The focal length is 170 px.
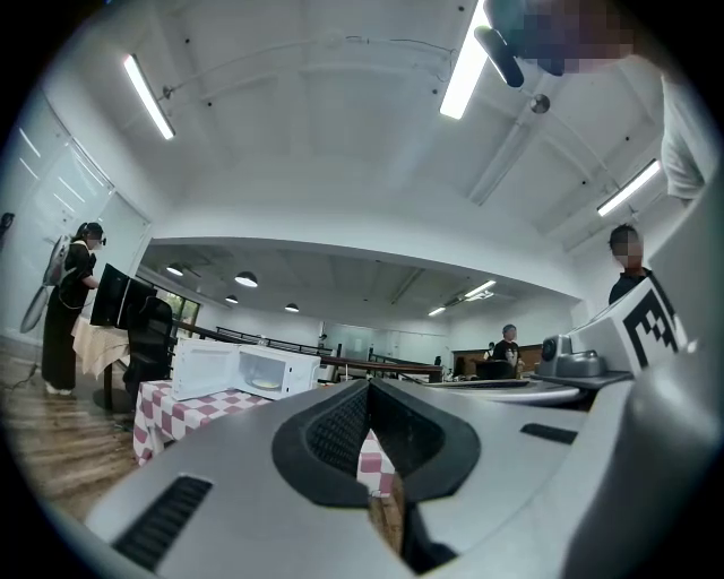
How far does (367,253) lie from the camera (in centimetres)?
189.3

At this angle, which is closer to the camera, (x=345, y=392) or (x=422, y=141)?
(x=345, y=392)

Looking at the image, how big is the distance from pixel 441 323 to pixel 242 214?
6013 millimetres

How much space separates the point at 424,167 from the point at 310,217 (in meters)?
1.780

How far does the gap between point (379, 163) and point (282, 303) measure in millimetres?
4957

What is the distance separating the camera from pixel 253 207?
1.965m

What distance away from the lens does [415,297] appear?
546.6cm

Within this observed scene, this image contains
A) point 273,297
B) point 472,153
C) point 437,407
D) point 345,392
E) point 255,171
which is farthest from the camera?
point 273,297

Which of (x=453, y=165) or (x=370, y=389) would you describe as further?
(x=453, y=165)

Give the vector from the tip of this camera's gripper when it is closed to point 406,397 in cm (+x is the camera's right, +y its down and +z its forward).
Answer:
(1.3, -0.2, -3.4)

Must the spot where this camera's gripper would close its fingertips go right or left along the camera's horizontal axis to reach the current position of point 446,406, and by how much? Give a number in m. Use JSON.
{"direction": "right", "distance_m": 0.028}

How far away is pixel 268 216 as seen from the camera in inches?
75.41

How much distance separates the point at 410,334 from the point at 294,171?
5.321 m

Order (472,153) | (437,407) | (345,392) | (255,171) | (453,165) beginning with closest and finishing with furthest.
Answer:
(437,407) → (345,392) → (472,153) → (453,165) → (255,171)

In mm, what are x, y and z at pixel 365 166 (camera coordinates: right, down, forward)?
(32, -1915, 2238)

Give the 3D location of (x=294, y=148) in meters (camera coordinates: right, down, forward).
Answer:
(-1.072, -2.247, 2.075)

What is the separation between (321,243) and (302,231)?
306 millimetres

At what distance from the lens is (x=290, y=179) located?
2.151 metres

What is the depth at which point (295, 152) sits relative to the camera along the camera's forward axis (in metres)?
2.127

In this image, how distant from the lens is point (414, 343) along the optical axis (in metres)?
5.441

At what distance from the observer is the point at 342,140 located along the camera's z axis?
6.337ft

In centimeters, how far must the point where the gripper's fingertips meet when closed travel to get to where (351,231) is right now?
195.0

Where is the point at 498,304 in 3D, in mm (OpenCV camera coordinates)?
(3997, 346, 4315)

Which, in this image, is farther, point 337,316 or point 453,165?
point 337,316

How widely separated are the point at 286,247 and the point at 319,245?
16.88 inches

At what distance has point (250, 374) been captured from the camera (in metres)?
0.903

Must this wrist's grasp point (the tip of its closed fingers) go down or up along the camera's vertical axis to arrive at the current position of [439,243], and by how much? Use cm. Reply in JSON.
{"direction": "up", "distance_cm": 65.9}
